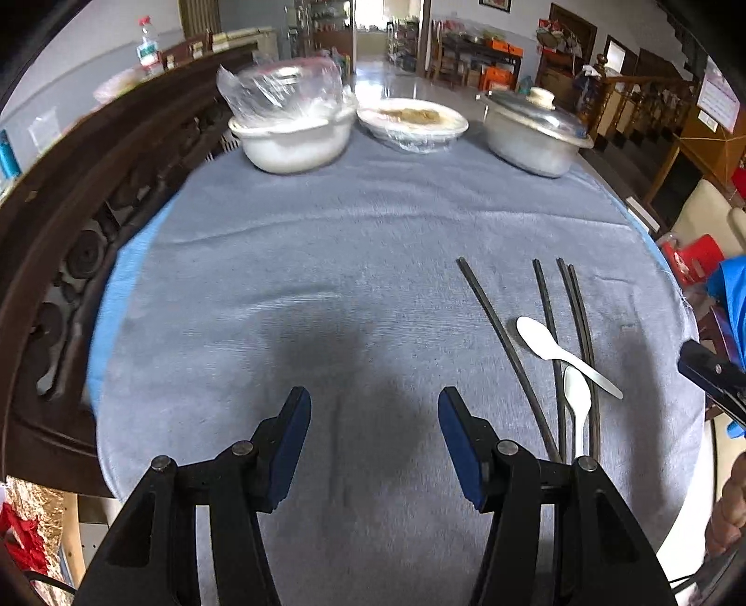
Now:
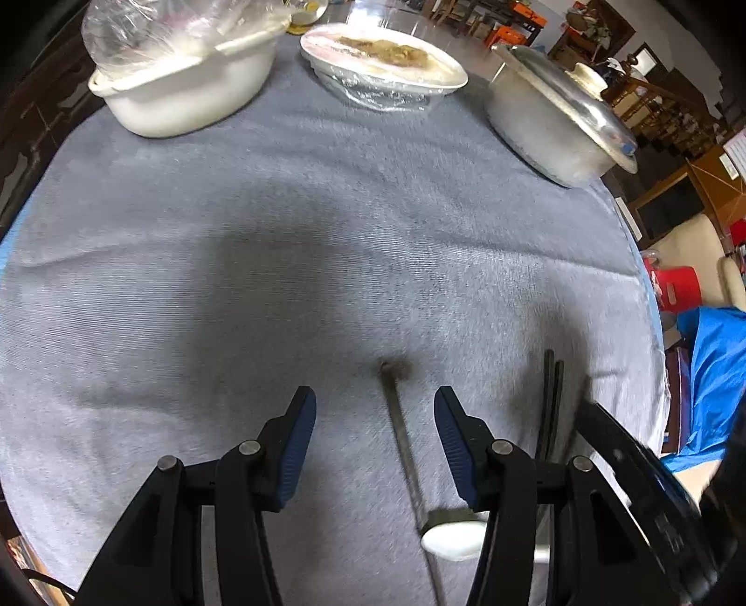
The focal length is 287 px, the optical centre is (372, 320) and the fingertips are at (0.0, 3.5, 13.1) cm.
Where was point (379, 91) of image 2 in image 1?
[418, 141]
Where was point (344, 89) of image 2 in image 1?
[398, 143]
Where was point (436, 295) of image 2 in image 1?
[479, 232]
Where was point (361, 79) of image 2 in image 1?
[405, 135]
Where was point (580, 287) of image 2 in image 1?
[575, 230]
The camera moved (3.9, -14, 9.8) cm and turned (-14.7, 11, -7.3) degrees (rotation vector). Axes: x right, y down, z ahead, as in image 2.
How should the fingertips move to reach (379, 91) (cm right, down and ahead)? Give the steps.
Same point in image 1: (418, 141)
Lens distortion: too large to triangulate
Estimated depth ~ 20.2 cm
Right of the camera ~ 0.6 cm
Down from the camera ~ -21.2 cm
From the fingertips = (right, down, depth) - fingertips = (0.6, -21.2, 20.2) - (0.0, 3.5, 13.1) = (0.6, -24.7, 7.1) cm
Between the fingers? no
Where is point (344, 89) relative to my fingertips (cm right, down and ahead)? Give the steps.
Same point in image 1: (398, 143)
Lens distortion: too large to triangulate
Estimated depth ~ 20.4 cm
Right of the camera ~ -2.7 cm
Down from the camera ~ -21.7 cm
From the fingertips = (right, down, depth) - fingertips = (-2.7, -21.7, 20.4) - (0.0, 3.5, 13.1) = (-2.7, -25.2, 7.3) cm
Between the fingers? no
